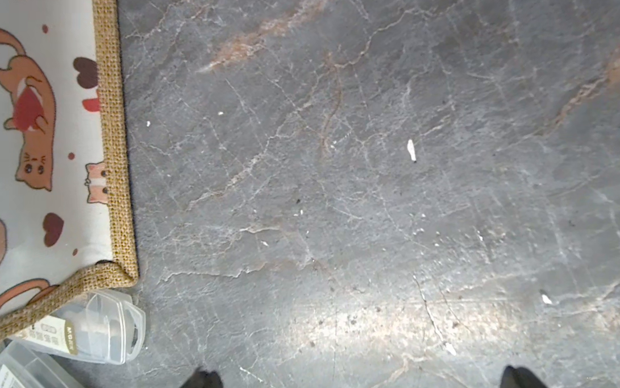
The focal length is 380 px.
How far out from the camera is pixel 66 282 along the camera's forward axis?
231 millimetres

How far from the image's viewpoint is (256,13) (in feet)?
0.586

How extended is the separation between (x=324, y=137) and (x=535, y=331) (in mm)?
123

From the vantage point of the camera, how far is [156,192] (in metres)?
0.229

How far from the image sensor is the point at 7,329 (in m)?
0.207

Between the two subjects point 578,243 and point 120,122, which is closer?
point 578,243

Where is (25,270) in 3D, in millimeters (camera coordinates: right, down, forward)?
(-132, 33, 203)

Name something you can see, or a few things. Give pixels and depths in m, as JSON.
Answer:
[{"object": "table", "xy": [477, 67], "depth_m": 0.143}]

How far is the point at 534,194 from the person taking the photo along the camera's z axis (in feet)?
0.477

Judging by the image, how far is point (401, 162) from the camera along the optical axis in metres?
0.166

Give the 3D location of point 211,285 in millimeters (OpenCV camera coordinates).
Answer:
(-53, 47, 228)

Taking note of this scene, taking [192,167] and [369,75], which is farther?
[192,167]

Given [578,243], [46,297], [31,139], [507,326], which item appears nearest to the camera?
[578,243]

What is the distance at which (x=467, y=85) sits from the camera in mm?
147

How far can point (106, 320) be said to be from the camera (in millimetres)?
249

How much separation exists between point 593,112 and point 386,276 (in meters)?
0.109

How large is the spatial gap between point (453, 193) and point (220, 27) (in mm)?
132

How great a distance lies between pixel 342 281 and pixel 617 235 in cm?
12.1
